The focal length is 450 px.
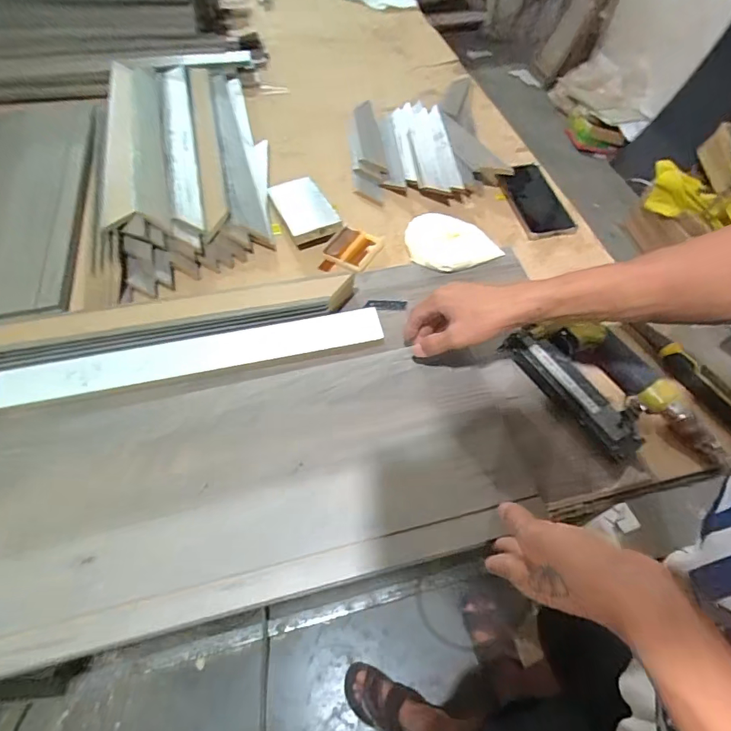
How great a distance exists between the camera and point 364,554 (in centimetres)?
40.8

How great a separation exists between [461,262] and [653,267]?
0.921 ft

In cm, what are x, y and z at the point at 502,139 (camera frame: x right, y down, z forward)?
(25.1, -41.5, 82.4)

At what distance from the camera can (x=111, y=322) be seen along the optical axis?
52.3 centimetres

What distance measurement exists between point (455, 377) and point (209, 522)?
0.987ft

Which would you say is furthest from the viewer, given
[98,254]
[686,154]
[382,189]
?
[686,154]

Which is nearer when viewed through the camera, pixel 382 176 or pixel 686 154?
pixel 382 176

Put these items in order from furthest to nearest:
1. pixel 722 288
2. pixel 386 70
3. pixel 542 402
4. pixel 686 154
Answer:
pixel 686 154, pixel 386 70, pixel 542 402, pixel 722 288

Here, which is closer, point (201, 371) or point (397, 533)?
point (397, 533)

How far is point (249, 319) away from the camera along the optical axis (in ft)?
1.792

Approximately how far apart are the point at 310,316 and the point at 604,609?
0.423 metres

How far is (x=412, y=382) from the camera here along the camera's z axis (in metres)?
0.511

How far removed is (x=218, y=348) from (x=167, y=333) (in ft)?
0.199

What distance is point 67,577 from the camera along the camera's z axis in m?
0.400

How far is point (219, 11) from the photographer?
1.166m

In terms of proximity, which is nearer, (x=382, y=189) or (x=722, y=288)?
(x=722, y=288)

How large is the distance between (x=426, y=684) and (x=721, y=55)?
2410 millimetres

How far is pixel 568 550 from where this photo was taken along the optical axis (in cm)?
28.3

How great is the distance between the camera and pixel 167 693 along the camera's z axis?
1070 millimetres

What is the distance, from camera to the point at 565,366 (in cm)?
51.1

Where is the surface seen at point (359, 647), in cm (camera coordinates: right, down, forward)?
(-1.5, 70.3, 111.7)

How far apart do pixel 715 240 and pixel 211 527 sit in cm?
50.3

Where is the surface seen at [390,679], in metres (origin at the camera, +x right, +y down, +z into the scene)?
(0.058, 0.737, 1.053)
